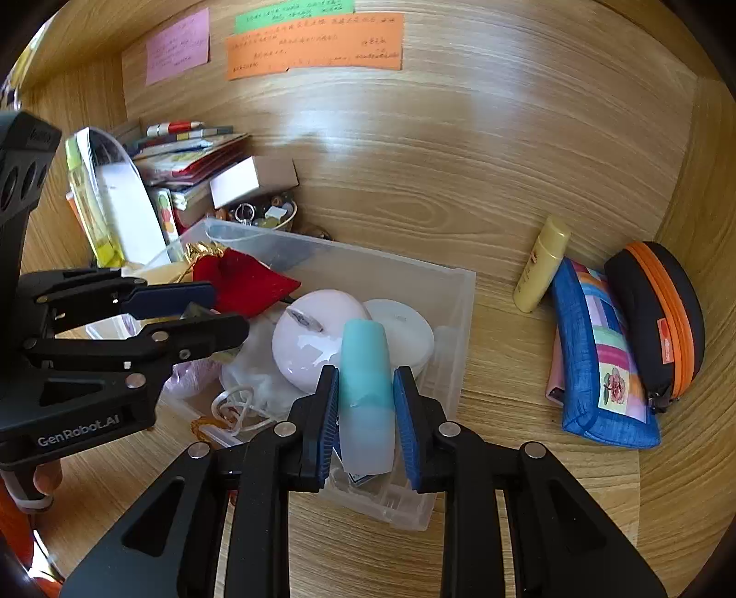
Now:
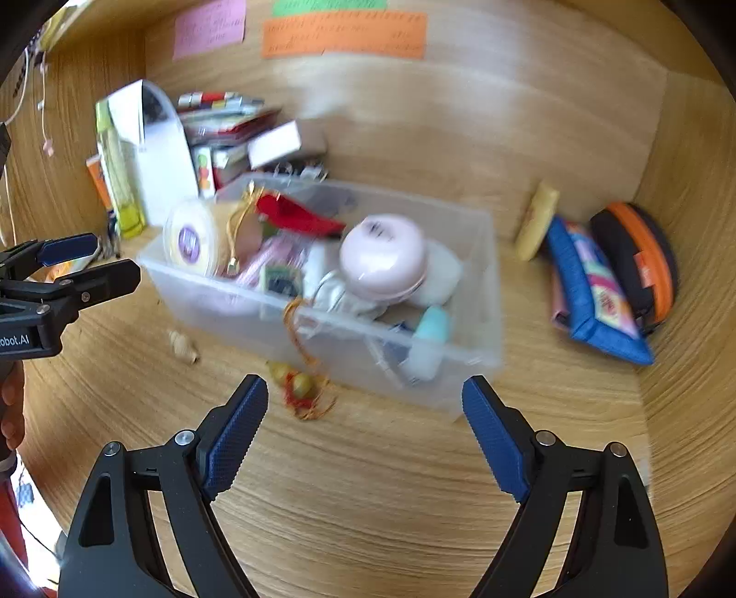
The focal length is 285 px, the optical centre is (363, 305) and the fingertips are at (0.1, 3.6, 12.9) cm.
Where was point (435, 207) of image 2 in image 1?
[407, 264]
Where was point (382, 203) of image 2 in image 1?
[345, 257]
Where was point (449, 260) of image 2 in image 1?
[420, 330]
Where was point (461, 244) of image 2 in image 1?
[437, 308]
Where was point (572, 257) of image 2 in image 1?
[577, 320]
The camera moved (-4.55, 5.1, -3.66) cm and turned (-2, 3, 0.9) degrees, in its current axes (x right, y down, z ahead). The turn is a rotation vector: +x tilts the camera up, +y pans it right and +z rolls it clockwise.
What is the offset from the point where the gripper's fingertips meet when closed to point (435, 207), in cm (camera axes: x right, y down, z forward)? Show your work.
Match in image 1: (407, 264)
Lens distortion: too large to triangulate
Depth by eye ≈ 23.8 cm
Right of the camera ≈ 6.5 cm
Down from the camera ≈ -8.8 cm
From the fingertips = (right, down, depth) - fingertips = (6.5, -8.8, 23.8) - (0.1, 3.6, 12.9) = (6.4, -12.4, 10.9) cm
Between the fingers? no
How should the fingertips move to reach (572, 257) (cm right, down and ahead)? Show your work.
Match in image 1: (577, 320)
Lens distortion: too large to triangulate
Depth by eye ≈ 23.0 cm
Right of the camera ≈ 21.3 cm
Down from the camera ≈ -4.9 cm
From the fingertips = (right, down, depth) - fingertips = (21.3, -4.9, 23.0) - (0.1, 3.6, 12.9) = (21.2, -8.5, 10.1) cm
Between the fingers? no
